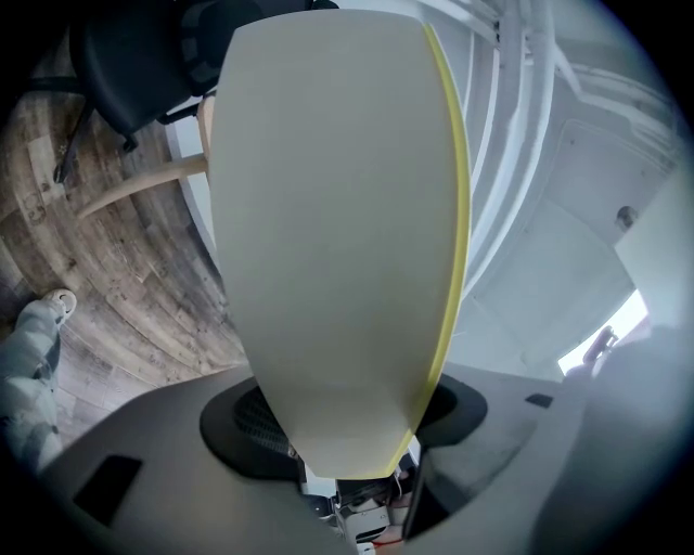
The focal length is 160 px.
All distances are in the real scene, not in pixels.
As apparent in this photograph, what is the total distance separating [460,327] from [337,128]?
3.147 metres

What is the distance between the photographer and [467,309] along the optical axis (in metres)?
2.239

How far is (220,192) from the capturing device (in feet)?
0.140

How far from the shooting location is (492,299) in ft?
6.141

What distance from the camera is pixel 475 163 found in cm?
81.8

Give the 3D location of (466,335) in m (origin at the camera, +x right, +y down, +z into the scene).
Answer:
(1.982, 0.943, 2.241)

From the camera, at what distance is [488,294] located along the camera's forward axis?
1.944m

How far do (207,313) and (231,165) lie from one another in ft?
4.489

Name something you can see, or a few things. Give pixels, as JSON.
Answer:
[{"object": "folder", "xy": [324, 216]}]

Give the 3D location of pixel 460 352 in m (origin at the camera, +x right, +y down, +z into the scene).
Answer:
(1.896, 1.242, 2.246)

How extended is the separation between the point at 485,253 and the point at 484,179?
1.596 feet

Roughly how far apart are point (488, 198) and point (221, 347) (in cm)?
220.9

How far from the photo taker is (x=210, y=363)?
894 mm

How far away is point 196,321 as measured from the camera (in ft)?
2.761

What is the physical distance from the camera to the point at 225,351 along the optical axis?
1.092m
